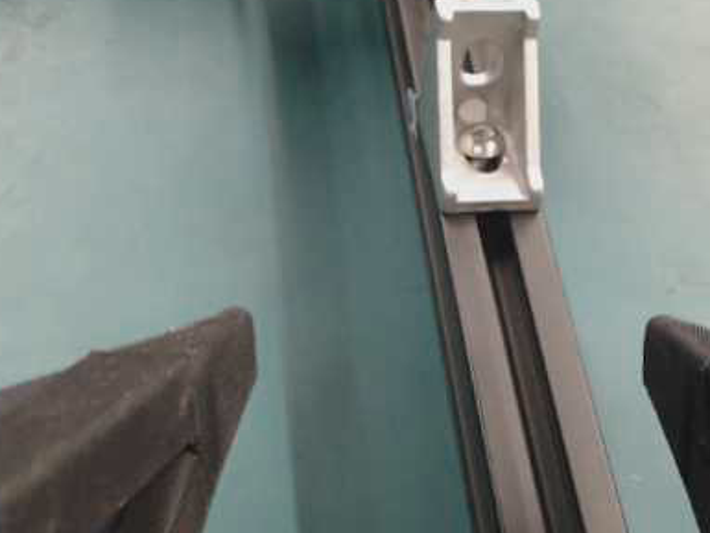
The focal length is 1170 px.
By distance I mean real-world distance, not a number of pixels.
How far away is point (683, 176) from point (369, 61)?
81 millimetres

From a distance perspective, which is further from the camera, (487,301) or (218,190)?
(218,190)

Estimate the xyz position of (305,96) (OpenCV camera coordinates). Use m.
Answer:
(-0.012, -0.040, 0.282)

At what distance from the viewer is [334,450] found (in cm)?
21.8

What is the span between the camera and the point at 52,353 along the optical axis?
0.23m

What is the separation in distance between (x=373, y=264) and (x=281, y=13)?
86mm

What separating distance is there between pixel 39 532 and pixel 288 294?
0.472 ft

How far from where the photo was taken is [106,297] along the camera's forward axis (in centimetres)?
23.7

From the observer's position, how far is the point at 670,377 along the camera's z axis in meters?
0.15

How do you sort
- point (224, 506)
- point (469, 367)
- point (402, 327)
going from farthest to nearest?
point (402, 327) → point (224, 506) → point (469, 367)

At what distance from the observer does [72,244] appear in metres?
0.25

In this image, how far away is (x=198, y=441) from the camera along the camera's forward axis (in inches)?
5.44

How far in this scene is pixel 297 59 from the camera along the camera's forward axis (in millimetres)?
291

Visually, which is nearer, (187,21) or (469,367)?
(469,367)

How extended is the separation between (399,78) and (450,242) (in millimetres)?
56

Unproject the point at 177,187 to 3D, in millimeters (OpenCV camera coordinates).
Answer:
(-39, -17, 259)

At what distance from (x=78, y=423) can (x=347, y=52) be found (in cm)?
19.3

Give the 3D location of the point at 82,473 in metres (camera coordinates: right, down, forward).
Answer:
(-0.025, 0.019, 0.109)

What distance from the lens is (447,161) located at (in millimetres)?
209

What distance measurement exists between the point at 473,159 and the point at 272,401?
0.06 metres

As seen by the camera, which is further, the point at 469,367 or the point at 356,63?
the point at 356,63

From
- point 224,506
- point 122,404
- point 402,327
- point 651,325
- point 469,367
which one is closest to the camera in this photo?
point 122,404

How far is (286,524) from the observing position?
207mm
